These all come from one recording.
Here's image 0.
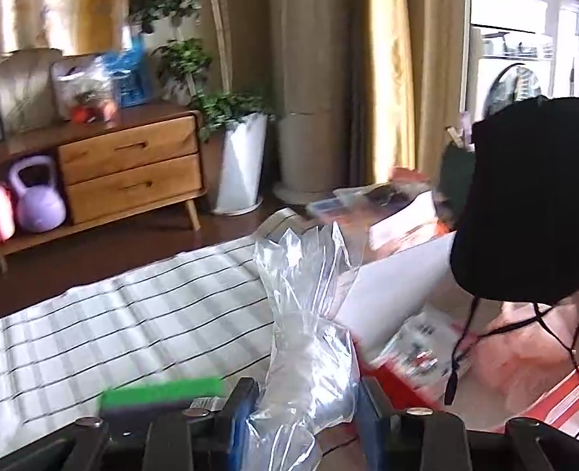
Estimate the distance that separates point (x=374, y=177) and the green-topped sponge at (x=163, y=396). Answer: Straight line: 5.3 ft.
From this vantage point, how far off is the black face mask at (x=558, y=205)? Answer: 0.6 ft or so.
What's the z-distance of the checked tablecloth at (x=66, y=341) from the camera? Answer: 1.8 ft from the camera.
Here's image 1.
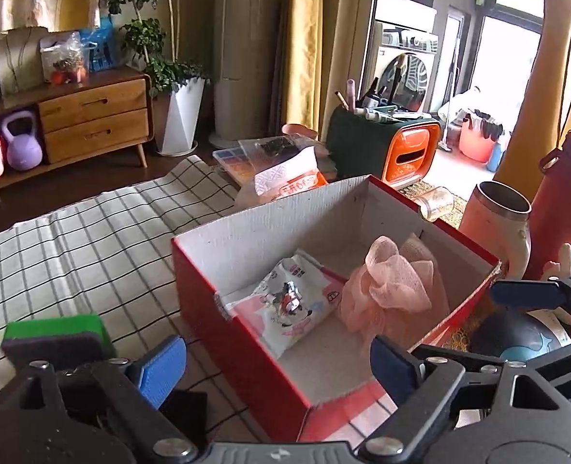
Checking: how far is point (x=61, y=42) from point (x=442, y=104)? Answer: roughly 8.4 ft
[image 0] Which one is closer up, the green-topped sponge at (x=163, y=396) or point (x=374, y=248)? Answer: The closer one is the green-topped sponge at (x=163, y=396).
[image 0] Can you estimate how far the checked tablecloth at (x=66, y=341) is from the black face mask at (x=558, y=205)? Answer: It's about 1.8 ft.
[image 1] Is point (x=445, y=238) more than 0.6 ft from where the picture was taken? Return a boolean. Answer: true
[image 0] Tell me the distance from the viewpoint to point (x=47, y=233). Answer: Roughly 5.2 ft from the viewpoint.
